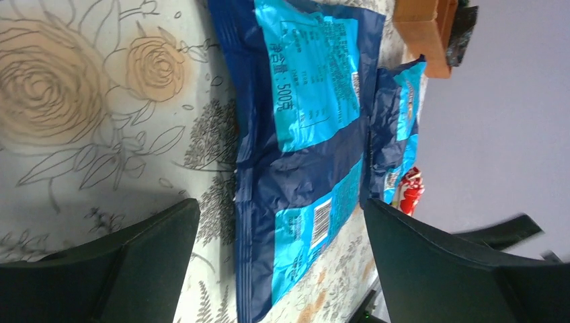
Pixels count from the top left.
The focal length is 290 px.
the surface at [183, 68] depth estimate:
13 cm
the surface at [400, 237] depth estimate:
10 cm
the surface at [142, 128] depth estimate:
12 cm
the surface at [371, 99] depth estimate:
29 cm
the surface at [124, 116] depth estimate:
11 cm
